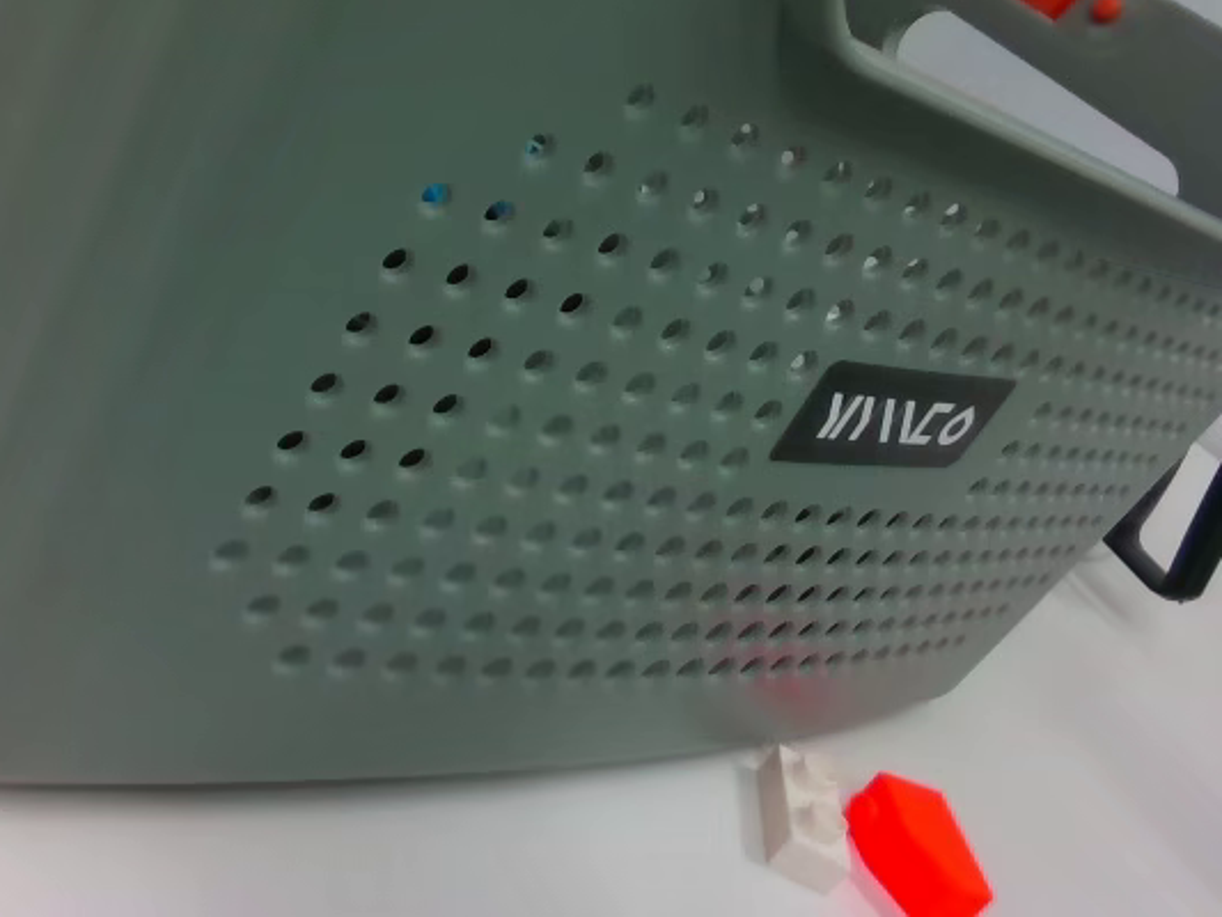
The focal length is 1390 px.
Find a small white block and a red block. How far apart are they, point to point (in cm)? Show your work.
Small white block: at (801, 821), depth ≈ 30.7 cm
Red block: at (915, 847), depth ≈ 31.6 cm
Gap in the image plane ≈ 2.9 cm
Depth gap = 31.6 − 30.7 = 0.9 cm
Distance = √(gap in the image plane² + depth gap²) = √(2.9² + 0.9²) = 3.0 cm
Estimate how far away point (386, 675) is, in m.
0.229
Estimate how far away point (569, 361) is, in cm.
20.0
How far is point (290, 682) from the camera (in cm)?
21.9
